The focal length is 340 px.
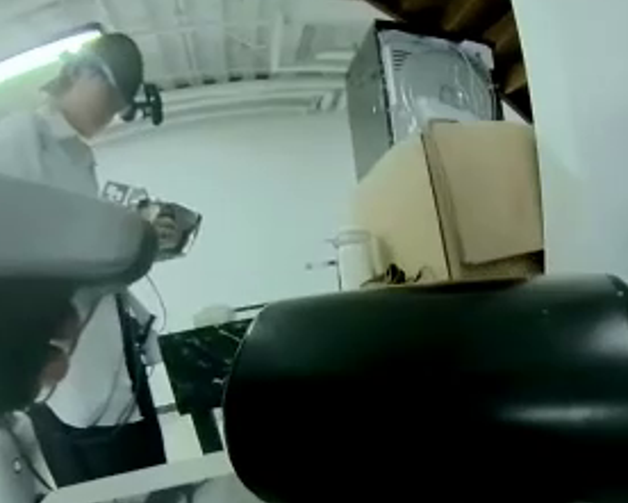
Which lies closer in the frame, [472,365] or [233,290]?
[472,365]

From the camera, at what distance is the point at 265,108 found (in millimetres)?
2989

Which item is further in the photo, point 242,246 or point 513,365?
point 242,246

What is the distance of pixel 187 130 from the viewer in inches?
115.98

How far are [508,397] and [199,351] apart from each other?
583 millimetres

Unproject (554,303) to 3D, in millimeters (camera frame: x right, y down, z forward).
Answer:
(54, 8, 67)

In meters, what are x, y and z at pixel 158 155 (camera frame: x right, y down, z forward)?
(-1.236, -0.807, 2.896)

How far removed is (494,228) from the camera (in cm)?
56.7

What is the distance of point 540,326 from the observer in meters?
0.063

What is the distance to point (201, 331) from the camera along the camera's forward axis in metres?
0.580

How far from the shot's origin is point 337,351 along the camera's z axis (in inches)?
3.20

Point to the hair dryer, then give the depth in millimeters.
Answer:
(456, 401), 63 millimeters

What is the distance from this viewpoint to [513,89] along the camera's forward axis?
206.7cm

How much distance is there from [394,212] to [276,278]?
2.252 metres

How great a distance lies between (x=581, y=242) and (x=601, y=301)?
57.5 centimetres

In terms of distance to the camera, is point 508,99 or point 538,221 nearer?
point 538,221

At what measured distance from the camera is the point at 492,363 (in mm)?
63

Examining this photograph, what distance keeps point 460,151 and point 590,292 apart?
1.899 ft
